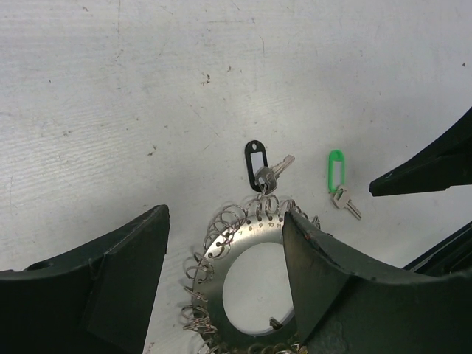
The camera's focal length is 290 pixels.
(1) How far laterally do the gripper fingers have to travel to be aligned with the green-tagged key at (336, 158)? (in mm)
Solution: 115 millimeters right.
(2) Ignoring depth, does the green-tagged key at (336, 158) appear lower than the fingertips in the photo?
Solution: No.
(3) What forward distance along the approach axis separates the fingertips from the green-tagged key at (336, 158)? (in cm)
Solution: 14.0 centimeters.
